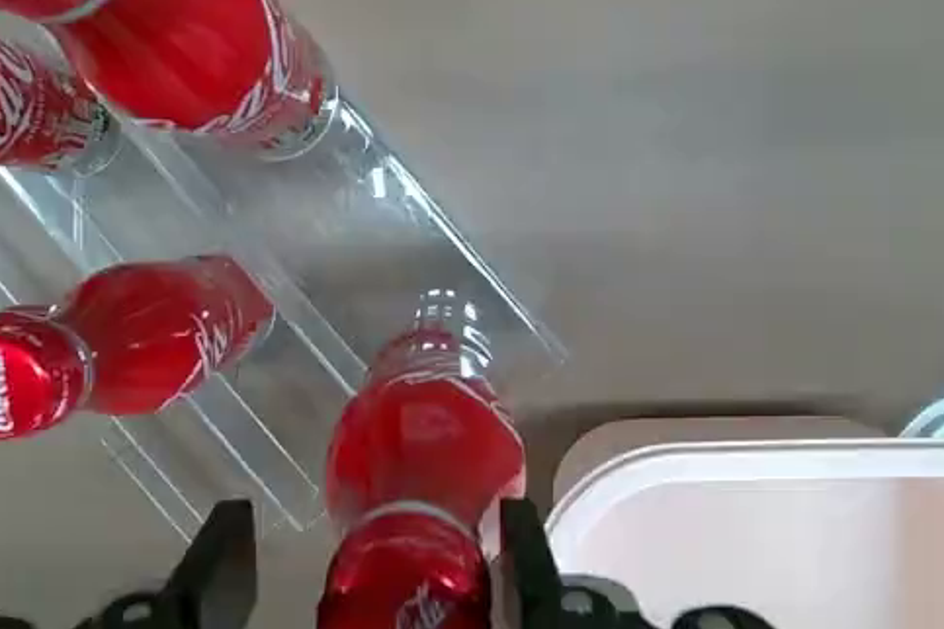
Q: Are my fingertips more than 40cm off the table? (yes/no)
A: no
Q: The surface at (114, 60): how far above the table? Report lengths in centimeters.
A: 27.7cm
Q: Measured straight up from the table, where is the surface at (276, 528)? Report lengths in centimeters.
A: 0.0cm
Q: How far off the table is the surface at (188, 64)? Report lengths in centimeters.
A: 26.9cm
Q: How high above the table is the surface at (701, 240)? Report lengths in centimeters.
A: 0.0cm
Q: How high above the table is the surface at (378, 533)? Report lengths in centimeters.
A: 31.7cm
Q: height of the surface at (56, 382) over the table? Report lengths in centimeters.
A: 26.5cm
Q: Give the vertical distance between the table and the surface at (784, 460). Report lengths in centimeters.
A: 14.1cm
